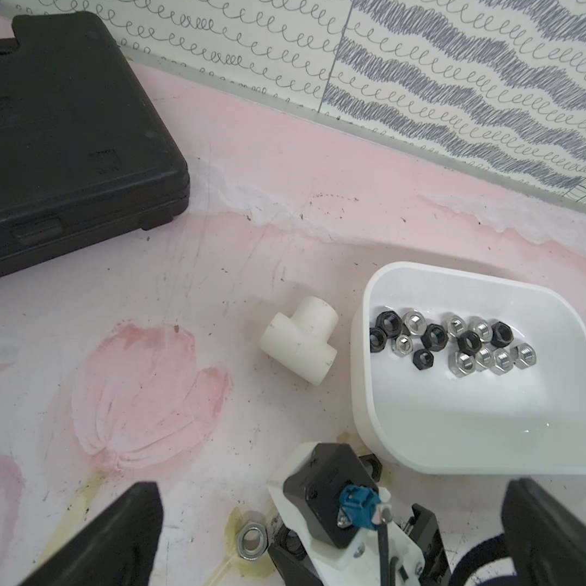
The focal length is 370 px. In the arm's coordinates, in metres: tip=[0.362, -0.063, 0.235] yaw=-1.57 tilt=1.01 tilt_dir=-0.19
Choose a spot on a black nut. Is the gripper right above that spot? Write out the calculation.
Black nut: pixel (421, 358)
Going straight down, the gripper lands at: (251, 511)
Offset right in the image ≈ 0.155 m
Offset up in the image ≈ 0.127 m
Image right, in the arm's axes = (cos(yaw), sin(yaw)) = (cos(-1.57), sin(-1.57)) = (0.001, -1.000)
Image up, in the arm's axes = (-sin(yaw), cos(yaw)) = (1.000, 0.001)
Move = offset right · image right + offset up · image up = 0.155 · (0.001, -1.000) + 0.127 · (1.000, 0.001) = (0.127, -0.155) m
Goal = tip + move = (0.362, -0.063) + (0.127, -0.155) = (0.489, -0.218) m
Distance to move = √(0.127² + (-0.155)²) = 0.200 m
Lined up (within 0.02 m)? 0.200 ≥ 0.02, so no
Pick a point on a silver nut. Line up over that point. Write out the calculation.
Silver nut: pixel (526, 353)
Going straight down, the gripper lands at: (251, 511)
Offset right in the image ≈ 0.283 m
Offset up in the image ≈ 0.143 m
Image right, in the arm's axes = (cos(yaw), sin(yaw)) = (cos(-1.57), sin(-1.57)) = (0.001, -1.000)
Image up, in the arm's axes = (-sin(yaw), cos(yaw)) = (1.000, 0.001)
Move = offset right · image right + offset up · image up = 0.283 · (0.001, -1.000) + 0.143 · (1.000, 0.001) = (0.143, -0.283) m
Goal = tip + move = (0.362, -0.063) + (0.143, -0.283) = (0.505, -0.346) m
Distance to move = √(0.143² + (-0.283)²) = 0.317 m
Lined up before the move (within 0.02 m)? 0.317 ≥ 0.02, so no
